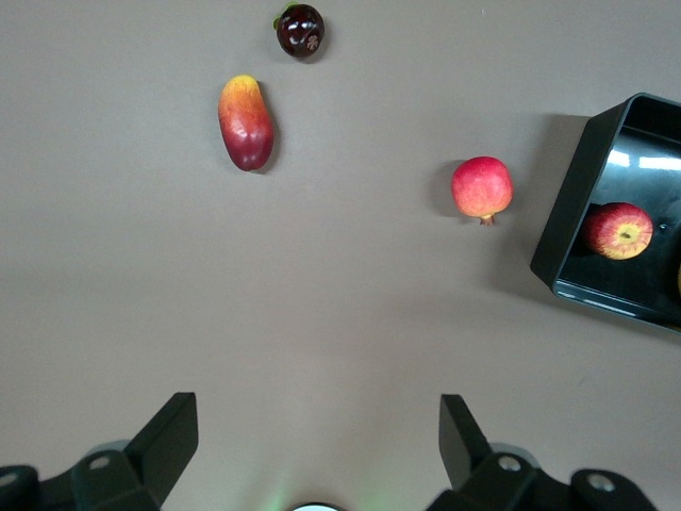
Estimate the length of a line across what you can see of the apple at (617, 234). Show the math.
Physical size ≈ 7.1 cm
Endpoints: (617, 202), (617, 259)
Size in pixels = 259 − 202 = 57 px
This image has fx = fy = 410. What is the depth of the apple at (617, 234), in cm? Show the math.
Depth = focal length × physical size ÷ size in pixels = 410 × 7.1 ÷ 57 = 51.1 cm
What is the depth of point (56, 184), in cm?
61.2
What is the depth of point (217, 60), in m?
0.56
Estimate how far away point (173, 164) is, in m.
0.59
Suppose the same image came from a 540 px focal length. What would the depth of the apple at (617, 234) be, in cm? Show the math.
Depth = focal length × physical size ÷ size in pixels = 540 × 7.1 ÷ 57 = 67.3 cm
